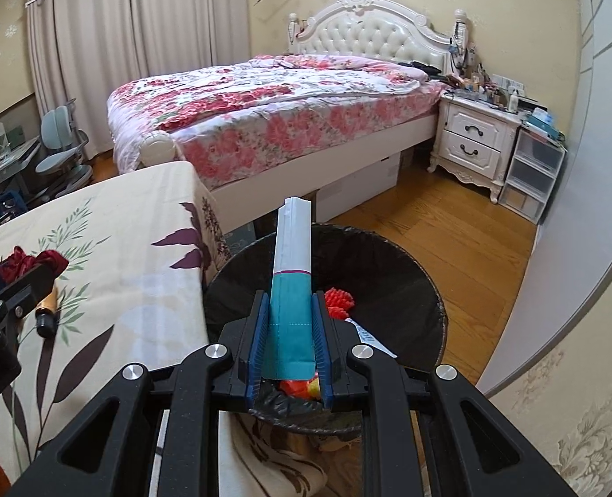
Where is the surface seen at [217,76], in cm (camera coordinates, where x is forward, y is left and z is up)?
(143.7, 56.1, 110.4)

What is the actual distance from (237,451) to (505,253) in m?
1.43

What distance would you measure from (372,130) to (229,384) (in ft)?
4.00

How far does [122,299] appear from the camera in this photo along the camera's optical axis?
20.3 centimetres

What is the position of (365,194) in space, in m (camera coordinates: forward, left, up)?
(1.395, -0.312, 0.278)

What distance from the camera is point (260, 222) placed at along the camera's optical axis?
1010 millimetres

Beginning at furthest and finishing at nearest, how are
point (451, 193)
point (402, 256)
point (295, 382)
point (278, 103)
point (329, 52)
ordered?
point (329, 52) > point (451, 193) > point (278, 103) > point (402, 256) > point (295, 382)

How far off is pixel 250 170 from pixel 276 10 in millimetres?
2922

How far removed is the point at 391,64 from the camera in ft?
4.52

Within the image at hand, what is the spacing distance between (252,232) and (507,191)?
1.53 meters

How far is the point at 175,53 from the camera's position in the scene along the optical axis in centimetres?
209.0

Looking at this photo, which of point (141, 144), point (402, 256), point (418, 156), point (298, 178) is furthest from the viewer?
point (418, 156)

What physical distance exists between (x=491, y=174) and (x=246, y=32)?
3.00 m

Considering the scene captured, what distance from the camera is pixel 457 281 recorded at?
1.01m

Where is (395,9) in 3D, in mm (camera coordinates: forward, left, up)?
(1430, -743, 1840)

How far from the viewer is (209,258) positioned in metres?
0.35

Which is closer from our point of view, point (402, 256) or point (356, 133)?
point (402, 256)

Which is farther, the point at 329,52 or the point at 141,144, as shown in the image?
the point at 329,52

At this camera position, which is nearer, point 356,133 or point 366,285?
point 366,285

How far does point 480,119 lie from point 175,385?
5.779ft

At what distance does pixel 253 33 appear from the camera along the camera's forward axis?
2.52 meters

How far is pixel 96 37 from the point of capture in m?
1.40

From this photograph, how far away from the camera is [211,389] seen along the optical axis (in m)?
0.07
